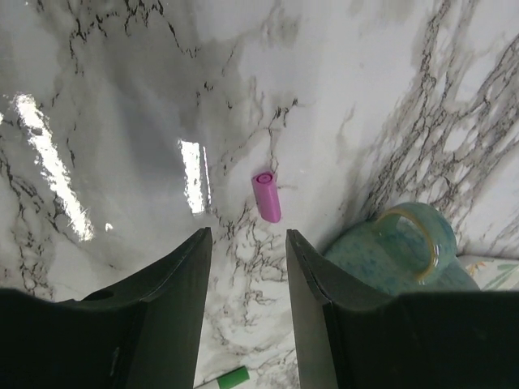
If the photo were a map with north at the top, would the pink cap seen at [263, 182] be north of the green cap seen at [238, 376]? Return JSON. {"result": "yes"}
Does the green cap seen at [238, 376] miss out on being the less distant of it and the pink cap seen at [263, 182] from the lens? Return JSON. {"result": "yes"}
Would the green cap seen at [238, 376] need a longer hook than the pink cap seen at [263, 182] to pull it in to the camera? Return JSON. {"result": "yes"}
